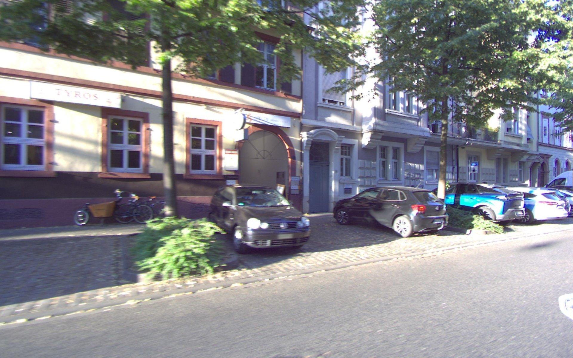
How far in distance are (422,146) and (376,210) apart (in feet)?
36.8

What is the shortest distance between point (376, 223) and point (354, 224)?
754mm

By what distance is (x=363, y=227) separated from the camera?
386 inches

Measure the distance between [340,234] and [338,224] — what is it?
1.76m

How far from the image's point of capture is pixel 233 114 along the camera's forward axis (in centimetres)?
1221

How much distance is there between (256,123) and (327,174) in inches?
181

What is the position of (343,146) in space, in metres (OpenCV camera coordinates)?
(3.42, -2.07, 18.25)

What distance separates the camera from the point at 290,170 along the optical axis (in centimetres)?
1365

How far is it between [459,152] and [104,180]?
69.7ft

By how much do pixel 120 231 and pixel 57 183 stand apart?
9.77ft

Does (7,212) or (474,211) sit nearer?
(7,212)

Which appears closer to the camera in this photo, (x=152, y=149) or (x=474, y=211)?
(x=152, y=149)

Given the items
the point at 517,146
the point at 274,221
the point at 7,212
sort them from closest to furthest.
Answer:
the point at 274,221 < the point at 7,212 < the point at 517,146

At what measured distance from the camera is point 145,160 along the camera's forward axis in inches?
417

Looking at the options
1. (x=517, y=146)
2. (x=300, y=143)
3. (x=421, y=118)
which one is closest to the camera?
(x=300, y=143)

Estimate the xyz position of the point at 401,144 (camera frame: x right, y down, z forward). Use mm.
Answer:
(6725, -2095, 17573)

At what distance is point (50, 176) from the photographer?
9.17 meters

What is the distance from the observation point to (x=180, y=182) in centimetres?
1114

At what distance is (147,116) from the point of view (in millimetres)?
10592

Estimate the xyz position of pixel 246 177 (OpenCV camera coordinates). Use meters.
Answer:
(-2.72, -0.20, 18.79)

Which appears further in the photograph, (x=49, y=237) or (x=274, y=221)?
(x=49, y=237)

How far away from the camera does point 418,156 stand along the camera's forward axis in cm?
1841

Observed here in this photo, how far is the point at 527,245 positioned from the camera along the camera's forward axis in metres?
7.69
